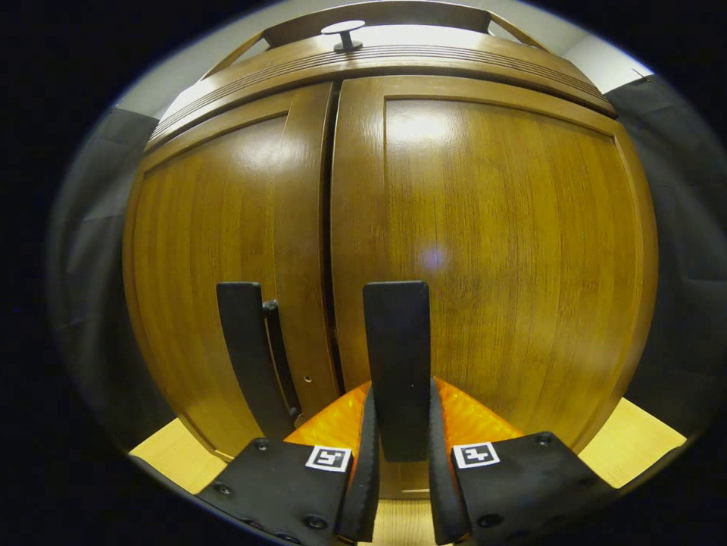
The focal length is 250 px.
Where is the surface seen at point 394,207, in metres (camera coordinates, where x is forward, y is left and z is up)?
(0.145, -0.019, 0.047)

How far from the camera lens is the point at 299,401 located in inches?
5.76

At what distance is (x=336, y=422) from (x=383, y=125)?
19.6 centimetres

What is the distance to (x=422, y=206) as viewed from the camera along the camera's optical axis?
14.2 cm

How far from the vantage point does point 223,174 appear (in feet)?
0.528

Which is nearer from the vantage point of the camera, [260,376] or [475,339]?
[260,376]

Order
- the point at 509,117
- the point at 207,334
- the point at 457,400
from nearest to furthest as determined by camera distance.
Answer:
the point at 457,400 → the point at 509,117 → the point at 207,334

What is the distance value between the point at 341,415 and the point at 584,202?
22.9 cm

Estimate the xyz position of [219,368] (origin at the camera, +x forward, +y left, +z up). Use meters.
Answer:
(0.177, 0.136, -0.096)

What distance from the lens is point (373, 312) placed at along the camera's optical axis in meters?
0.108

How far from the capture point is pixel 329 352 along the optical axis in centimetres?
14.1

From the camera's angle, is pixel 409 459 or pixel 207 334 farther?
pixel 207 334

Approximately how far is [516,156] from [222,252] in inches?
9.09

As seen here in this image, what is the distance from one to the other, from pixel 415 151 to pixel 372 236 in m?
0.074

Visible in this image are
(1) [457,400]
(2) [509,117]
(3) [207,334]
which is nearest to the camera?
(1) [457,400]

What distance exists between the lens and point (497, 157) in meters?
0.130

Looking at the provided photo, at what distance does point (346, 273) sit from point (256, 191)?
0.099m

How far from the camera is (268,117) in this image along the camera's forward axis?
15.4cm

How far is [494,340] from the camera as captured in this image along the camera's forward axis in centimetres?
14.0

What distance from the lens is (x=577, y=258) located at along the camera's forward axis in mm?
124

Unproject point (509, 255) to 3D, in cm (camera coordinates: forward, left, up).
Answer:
(13.5, -9.3, 1.3)

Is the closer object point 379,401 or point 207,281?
point 379,401

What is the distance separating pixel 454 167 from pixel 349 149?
0.229 feet
